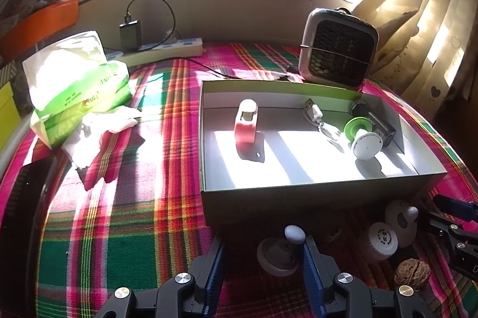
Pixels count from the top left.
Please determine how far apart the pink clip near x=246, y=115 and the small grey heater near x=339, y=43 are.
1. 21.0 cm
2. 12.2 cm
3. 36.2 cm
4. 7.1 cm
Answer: 1
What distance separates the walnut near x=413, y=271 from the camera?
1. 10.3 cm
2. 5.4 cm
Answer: 1
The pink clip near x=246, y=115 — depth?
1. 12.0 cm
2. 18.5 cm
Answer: 2
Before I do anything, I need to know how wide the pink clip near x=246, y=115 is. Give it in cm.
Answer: 1.8 cm
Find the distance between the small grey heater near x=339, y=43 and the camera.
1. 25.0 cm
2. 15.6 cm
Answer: 1
